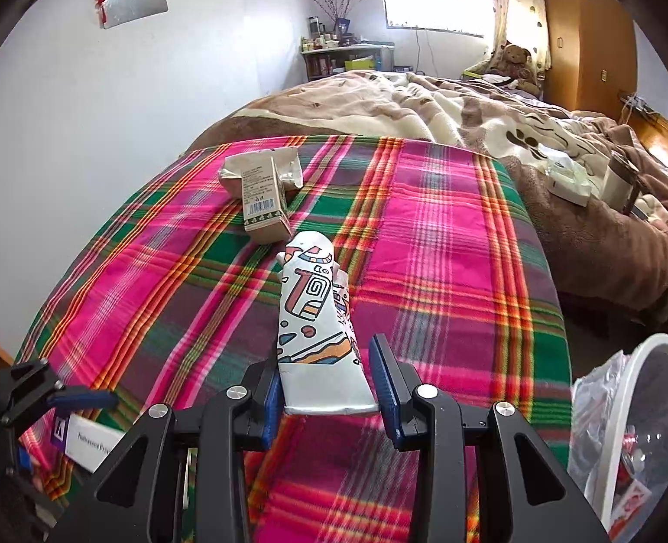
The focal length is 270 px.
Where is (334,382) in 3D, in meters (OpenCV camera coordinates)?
(0.000, 0.037, 0.084)

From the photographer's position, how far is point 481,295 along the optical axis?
0.535 feet

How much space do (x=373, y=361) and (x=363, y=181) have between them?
0.713 feet

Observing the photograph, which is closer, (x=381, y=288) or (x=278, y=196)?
(x=381, y=288)

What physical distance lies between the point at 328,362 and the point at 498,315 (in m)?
0.127

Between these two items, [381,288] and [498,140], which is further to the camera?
[498,140]

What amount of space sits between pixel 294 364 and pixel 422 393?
4.4 centimetres

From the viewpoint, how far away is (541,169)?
403mm

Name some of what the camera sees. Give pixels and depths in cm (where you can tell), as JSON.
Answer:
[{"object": "cup", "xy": [617, 183]}, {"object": "white wad", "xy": [568, 183]}, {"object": "plaid blanket", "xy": [442, 248], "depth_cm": 19.6}, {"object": "plastic liner", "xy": [628, 378]}]

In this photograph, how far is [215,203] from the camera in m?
0.284

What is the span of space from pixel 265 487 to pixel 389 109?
2.544 ft

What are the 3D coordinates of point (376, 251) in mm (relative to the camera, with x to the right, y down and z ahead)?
(32, -15, 201)

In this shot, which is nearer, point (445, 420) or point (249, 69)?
point (445, 420)

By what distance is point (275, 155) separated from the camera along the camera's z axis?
28.3cm

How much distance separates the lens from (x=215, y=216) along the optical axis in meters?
0.264

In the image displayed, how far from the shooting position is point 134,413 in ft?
0.413

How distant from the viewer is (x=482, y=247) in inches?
7.52

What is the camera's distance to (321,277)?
0.107 meters
